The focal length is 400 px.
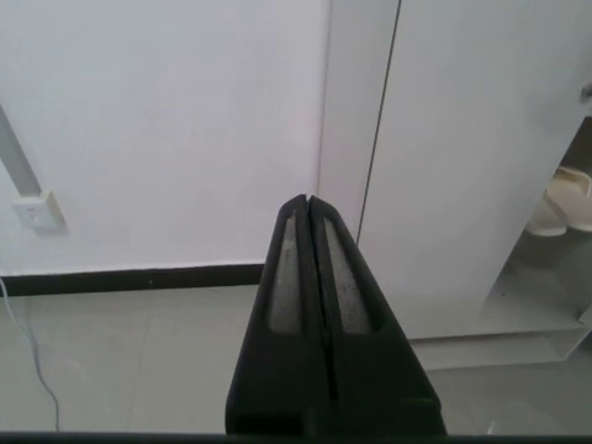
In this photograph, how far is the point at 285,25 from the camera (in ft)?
2.206

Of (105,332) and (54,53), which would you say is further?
(105,332)

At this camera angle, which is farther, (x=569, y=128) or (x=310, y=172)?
(x=310, y=172)

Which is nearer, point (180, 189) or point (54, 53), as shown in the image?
point (54, 53)

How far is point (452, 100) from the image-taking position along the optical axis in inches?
18.80

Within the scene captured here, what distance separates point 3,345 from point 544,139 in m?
1.130

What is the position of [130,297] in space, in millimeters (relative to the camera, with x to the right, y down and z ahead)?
(-423, 192, 990)

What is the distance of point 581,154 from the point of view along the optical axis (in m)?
0.840

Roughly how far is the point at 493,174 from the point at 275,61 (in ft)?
1.322

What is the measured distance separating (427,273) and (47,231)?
2.612 feet

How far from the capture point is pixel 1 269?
0.909 metres

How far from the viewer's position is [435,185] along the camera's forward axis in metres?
0.561

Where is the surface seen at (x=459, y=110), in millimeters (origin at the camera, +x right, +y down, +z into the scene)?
(193, -133, 488)

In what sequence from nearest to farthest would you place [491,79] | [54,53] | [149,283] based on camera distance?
[491,79] < [54,53] < [149,283]

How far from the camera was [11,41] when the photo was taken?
2.045 feet

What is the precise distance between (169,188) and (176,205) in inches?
1.84

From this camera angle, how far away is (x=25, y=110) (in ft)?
2.272

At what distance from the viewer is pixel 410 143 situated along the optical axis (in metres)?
0.506

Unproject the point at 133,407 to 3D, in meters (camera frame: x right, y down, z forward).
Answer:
(-0.346, 0.394, 0.822)

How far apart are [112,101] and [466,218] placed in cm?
63.1

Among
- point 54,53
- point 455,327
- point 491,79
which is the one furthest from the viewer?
point 455,327

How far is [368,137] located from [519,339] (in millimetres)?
776

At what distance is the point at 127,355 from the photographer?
0.894 m
